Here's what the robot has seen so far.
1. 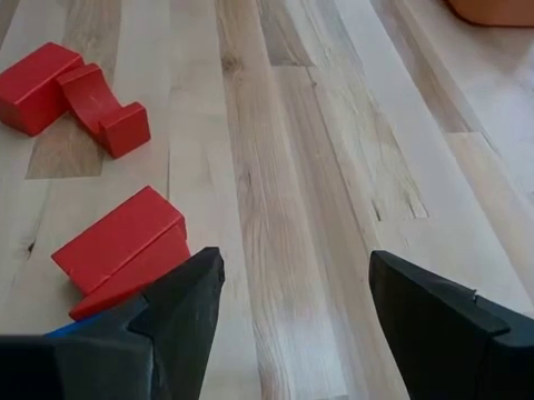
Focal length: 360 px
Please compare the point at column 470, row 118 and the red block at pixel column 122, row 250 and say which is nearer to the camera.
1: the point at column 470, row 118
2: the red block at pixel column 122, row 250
2
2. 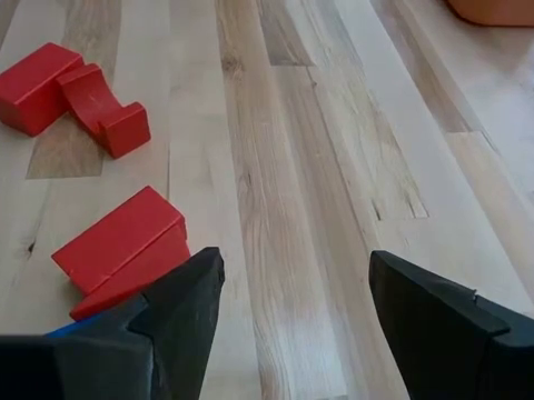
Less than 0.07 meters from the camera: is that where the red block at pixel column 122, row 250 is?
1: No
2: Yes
1
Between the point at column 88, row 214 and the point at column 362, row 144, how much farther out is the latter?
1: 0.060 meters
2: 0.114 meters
1
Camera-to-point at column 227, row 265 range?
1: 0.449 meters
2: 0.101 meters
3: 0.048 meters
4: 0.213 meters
4
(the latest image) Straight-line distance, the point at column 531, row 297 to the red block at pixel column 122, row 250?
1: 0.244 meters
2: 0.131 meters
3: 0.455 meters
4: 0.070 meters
1
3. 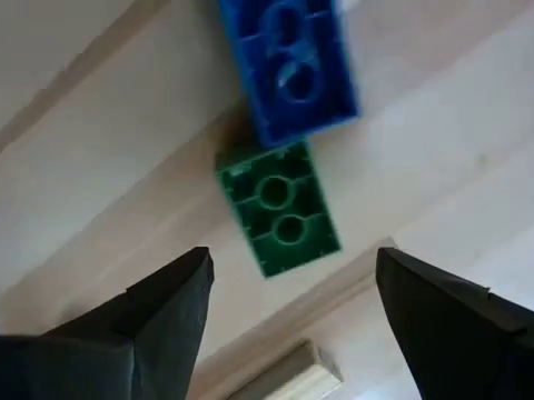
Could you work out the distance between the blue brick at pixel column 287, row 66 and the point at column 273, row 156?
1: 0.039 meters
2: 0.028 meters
2
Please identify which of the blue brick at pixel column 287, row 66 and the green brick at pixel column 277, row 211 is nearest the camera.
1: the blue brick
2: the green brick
1
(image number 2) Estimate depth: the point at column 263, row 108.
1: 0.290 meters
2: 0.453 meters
1
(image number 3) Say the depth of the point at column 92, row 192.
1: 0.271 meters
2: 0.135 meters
2
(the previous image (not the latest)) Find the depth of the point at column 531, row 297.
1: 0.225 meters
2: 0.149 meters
1
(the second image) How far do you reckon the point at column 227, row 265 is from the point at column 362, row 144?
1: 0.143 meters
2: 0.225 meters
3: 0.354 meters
1
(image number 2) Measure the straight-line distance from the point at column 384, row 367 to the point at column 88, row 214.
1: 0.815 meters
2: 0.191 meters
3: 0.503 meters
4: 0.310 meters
2
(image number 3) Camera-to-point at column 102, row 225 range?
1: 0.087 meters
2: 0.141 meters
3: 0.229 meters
2
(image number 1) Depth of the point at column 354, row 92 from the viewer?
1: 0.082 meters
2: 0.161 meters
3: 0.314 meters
3
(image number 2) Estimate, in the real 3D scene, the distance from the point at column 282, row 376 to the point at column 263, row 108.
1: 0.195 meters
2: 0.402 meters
1
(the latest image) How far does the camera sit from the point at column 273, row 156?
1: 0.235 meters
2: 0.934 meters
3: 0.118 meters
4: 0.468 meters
3
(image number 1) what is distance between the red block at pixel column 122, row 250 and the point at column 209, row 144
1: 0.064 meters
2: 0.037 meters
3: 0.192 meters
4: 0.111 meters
4
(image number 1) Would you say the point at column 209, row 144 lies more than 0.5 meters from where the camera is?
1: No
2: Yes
1
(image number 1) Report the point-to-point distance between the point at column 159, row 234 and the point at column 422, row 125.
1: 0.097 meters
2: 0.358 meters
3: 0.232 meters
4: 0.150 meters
3
